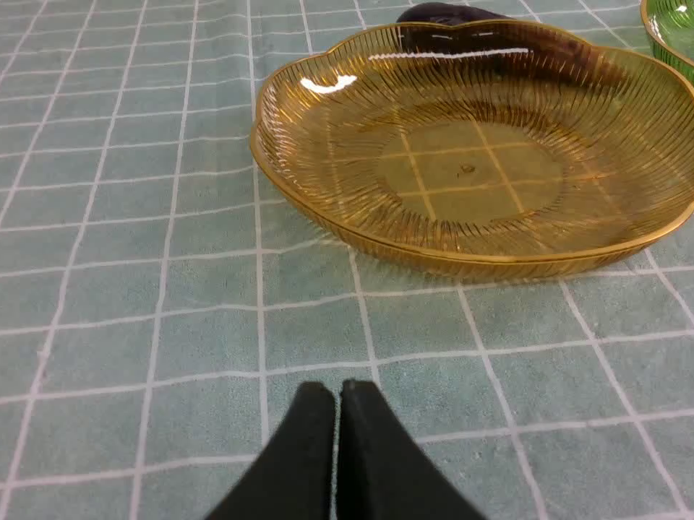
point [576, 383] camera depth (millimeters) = 269
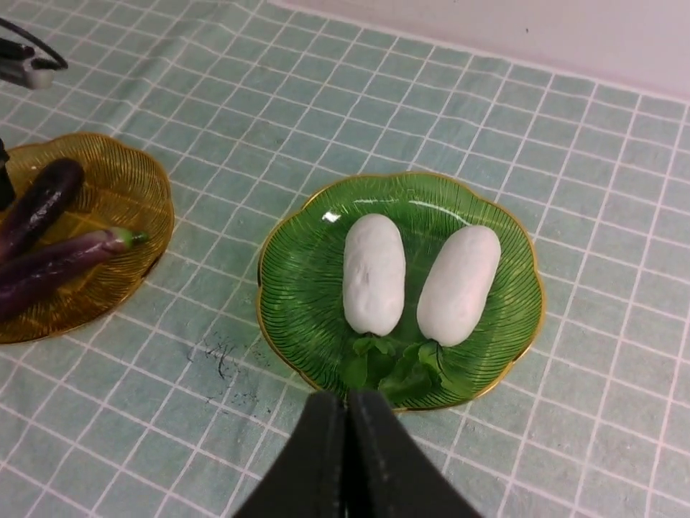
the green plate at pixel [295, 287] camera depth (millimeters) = 609
